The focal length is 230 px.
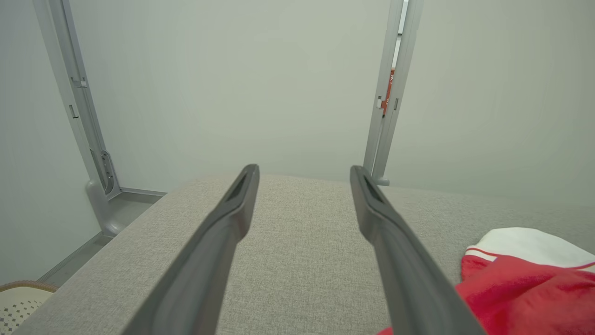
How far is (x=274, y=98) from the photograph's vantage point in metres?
0.71

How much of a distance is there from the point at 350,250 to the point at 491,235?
19.1 cm

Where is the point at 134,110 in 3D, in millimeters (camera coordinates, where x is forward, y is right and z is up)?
(792, -576, 175)

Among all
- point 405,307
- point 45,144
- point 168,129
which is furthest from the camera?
point 168,129

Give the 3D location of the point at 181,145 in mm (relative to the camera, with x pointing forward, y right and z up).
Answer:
(825, -424, 50)

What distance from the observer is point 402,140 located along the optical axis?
711 mm

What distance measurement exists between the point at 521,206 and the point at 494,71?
15.50 inches

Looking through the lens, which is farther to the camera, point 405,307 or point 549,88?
point 549,88

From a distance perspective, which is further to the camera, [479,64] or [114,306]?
[479,64]

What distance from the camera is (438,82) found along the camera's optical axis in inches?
24.92

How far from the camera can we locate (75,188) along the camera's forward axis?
59.5 centimetres

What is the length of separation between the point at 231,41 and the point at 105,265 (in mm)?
622

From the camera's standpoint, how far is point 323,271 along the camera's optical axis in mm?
263

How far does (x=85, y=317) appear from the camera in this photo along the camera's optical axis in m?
0.21

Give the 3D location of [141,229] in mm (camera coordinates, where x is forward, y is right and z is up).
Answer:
(336, -235, -106)

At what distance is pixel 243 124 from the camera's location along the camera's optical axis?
0.76m

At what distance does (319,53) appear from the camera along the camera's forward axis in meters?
0.65

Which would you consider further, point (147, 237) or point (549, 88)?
point (549, 88)

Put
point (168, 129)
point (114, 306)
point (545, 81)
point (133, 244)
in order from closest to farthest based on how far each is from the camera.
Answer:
point (114, 306)
point (133, 244)
point (545, 81)
point (168, 129)

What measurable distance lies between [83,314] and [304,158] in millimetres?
636

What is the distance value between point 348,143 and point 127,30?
78.2 cm

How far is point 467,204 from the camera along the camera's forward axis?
1.366 ft

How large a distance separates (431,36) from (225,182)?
25.17 inches
